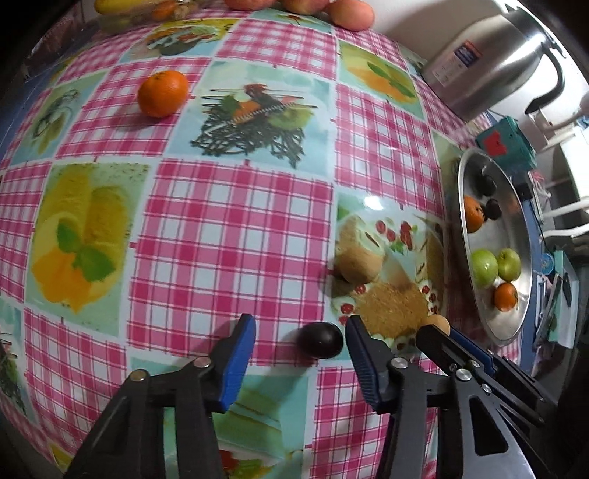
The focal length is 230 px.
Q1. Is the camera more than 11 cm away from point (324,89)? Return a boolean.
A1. true

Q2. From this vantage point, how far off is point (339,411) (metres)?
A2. 0.131

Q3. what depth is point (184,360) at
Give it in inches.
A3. 4.4

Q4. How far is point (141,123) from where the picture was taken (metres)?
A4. 0.119

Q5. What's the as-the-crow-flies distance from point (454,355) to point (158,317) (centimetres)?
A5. 17.7

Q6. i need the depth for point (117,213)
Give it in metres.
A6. 0.110

